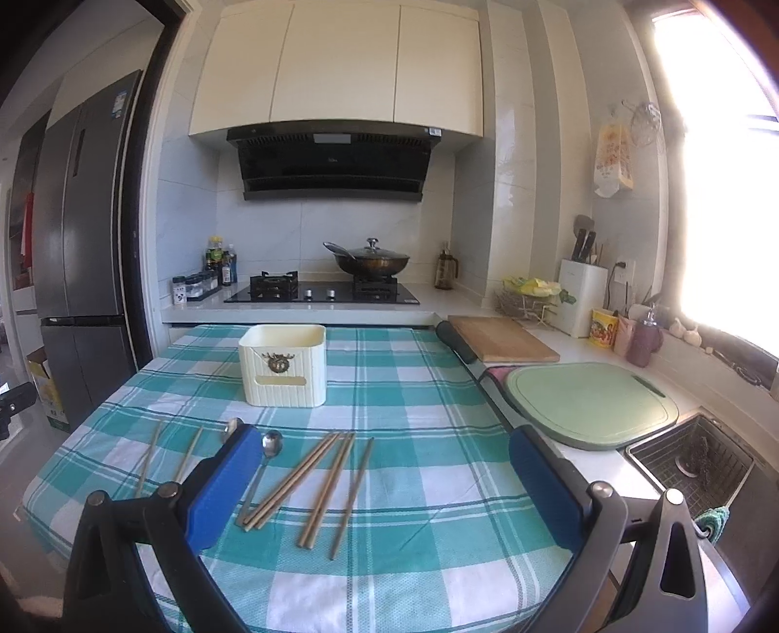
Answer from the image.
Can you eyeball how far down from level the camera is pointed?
about 16°
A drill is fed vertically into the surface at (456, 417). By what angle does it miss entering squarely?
about 0°
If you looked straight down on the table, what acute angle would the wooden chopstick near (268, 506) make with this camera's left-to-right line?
about 71°
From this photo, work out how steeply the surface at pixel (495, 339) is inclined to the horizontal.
about 1°
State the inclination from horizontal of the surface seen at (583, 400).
about 0°
